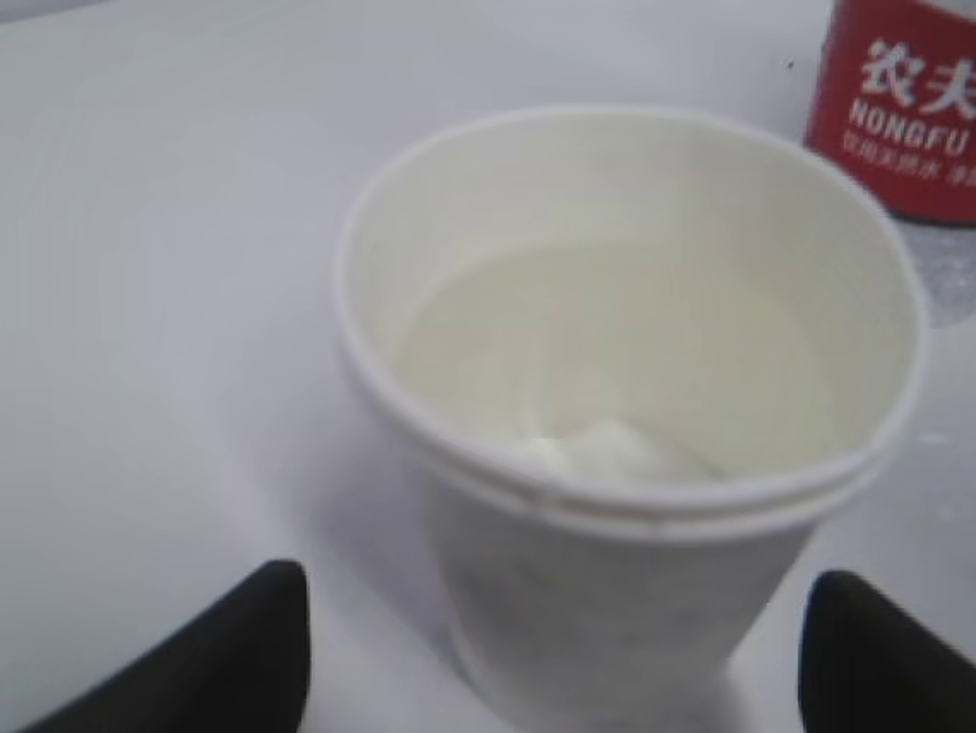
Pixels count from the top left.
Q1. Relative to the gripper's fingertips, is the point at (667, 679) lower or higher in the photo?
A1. lower

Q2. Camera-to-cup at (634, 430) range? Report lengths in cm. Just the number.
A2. 17.5

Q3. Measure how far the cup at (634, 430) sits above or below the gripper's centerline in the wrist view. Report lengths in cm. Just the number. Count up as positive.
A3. +0.1

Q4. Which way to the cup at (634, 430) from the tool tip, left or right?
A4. right

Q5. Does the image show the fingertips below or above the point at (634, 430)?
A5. below

